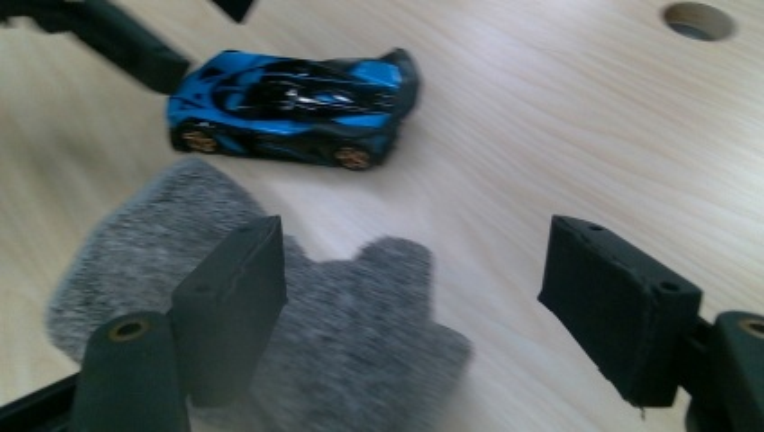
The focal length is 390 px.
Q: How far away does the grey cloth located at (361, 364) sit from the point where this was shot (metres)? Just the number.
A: 0.138
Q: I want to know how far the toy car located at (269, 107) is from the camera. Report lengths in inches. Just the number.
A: 8.4
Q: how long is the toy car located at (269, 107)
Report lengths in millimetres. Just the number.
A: 135
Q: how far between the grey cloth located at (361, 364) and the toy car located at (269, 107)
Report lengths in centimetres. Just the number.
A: 14.6
